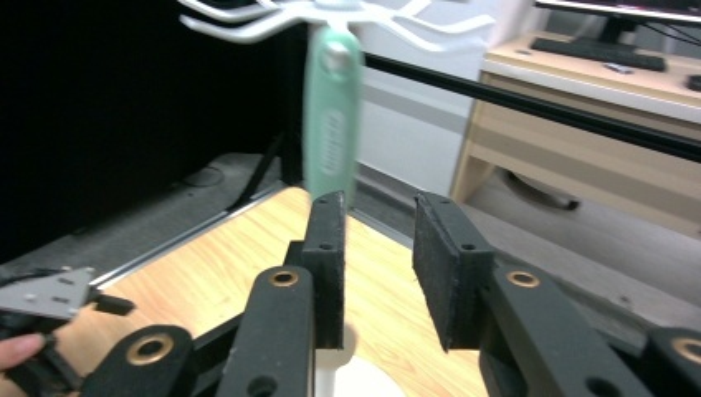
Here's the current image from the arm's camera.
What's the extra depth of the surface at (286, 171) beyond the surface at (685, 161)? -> approximately 73 centimeters
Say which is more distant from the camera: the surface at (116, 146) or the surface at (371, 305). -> the surface at (116, 146)
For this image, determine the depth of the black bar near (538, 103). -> approximately 96 centimeters
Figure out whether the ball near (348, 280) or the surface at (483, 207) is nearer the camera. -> ball not found
